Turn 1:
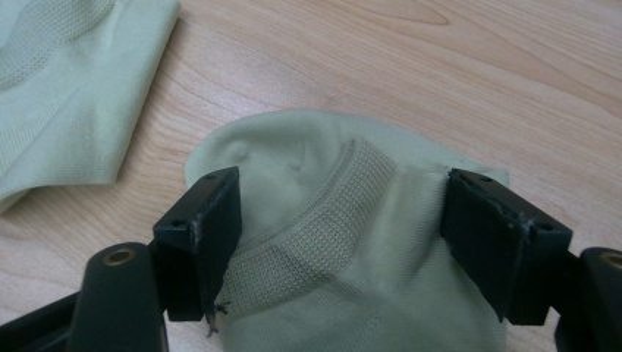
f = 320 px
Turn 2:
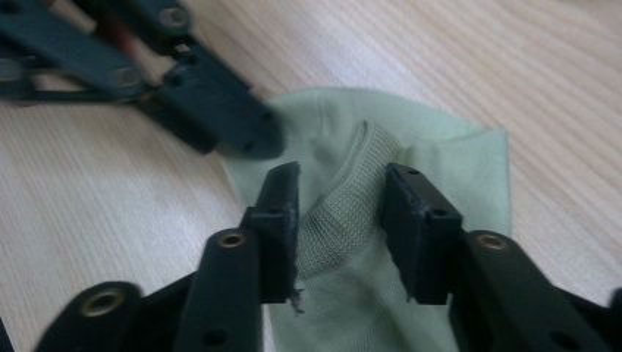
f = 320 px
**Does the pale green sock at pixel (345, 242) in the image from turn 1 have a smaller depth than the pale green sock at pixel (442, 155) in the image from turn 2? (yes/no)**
Yes

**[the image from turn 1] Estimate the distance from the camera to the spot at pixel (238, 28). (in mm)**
135 mm

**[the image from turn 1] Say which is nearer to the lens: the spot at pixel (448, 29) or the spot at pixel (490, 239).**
The spot at pixel (490, 239)

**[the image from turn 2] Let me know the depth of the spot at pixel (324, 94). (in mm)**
114 mm

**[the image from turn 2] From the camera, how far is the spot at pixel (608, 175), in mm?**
117 mm

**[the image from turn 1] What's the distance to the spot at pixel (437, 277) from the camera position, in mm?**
84 mm

